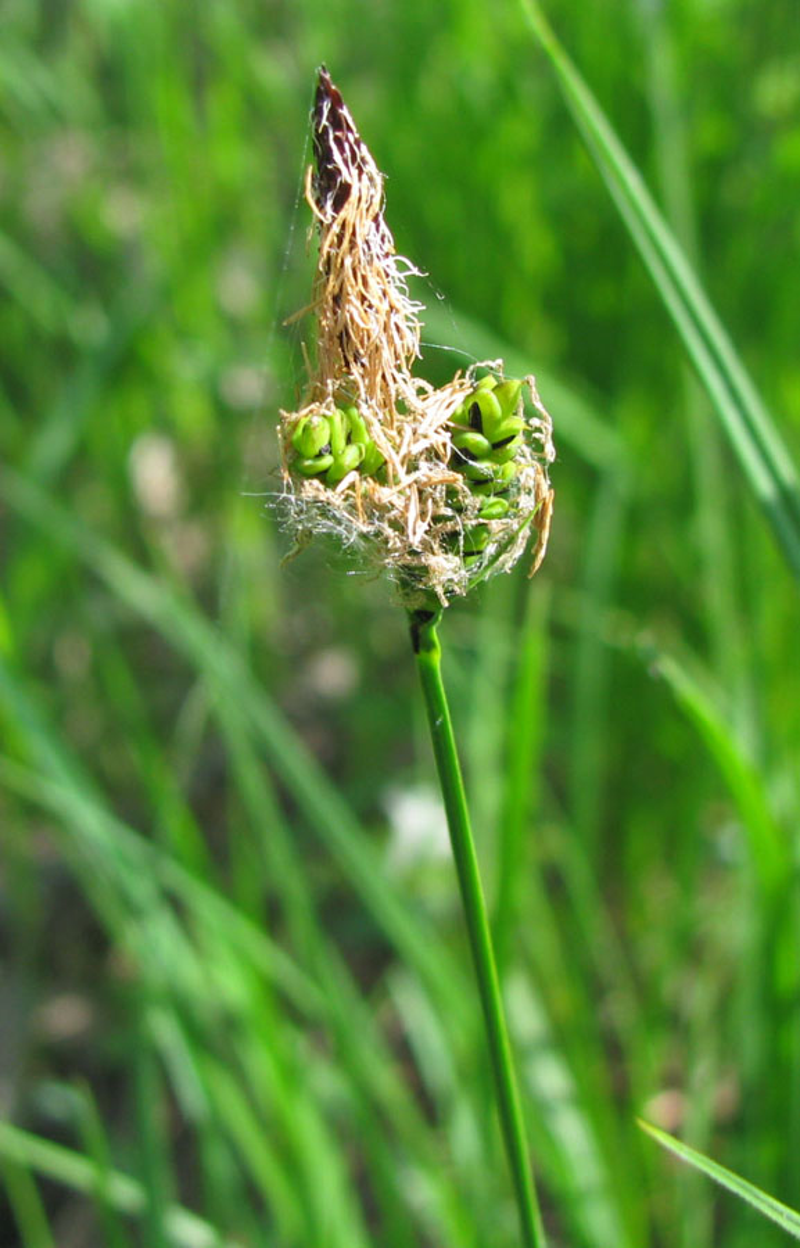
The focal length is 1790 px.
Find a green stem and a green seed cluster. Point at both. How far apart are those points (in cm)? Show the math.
Green stem: at (477, 921), depth ≈ 8.8 cm
Green seed cluster: at (487, 452), depth ≈ 8.6 cm
Gap in the image plane ≈ 2.3 cm
Depth gap = 8.8 - 8.6 = 0.2 cm
Distance = √(gap in the image plane² + depth gap²) = √(2.3² + 0.2²) = 2.3 cm
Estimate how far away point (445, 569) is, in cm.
8.4
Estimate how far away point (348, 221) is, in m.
0.085
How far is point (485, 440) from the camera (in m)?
0.086
